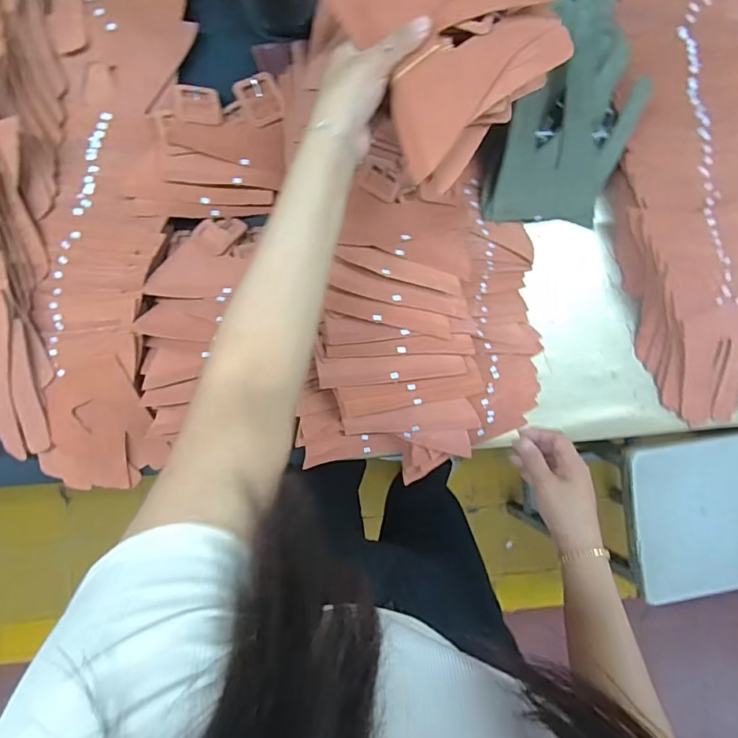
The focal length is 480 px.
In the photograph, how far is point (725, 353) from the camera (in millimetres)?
631

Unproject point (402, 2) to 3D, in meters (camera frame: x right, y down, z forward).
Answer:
(0.027, -0.296, 0.365)

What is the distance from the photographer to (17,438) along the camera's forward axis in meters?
0.514

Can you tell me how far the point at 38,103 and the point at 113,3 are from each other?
0.135 m

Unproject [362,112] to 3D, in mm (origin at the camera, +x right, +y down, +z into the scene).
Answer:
(-5, -202, 360)

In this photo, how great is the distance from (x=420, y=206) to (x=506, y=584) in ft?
4.095

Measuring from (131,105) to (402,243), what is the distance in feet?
1.085

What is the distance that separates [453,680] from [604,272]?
536 millimetres

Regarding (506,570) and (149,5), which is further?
(506,570)

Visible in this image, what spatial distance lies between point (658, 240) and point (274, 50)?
50.1 cm

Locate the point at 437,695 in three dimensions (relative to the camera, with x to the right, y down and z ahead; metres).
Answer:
(0.033, 0.160, 0.252)

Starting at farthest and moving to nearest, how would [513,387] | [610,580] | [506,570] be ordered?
[506,570] → [513,387] → [610,580]

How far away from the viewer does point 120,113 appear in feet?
1.610

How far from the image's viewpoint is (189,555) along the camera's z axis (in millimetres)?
211

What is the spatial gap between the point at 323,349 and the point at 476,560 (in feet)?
1.493

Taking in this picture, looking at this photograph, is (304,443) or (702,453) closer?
(304,443)

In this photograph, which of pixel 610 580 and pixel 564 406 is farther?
pixel 564 406

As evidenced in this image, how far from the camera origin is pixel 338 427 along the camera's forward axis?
57.2 cm

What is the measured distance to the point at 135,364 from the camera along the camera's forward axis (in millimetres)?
497

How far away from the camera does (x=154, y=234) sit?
48.8cm

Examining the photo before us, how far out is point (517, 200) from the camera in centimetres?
55.6

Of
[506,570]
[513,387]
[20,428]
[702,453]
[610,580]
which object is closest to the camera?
[610,580]

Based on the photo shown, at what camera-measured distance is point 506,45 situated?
36.9 cm
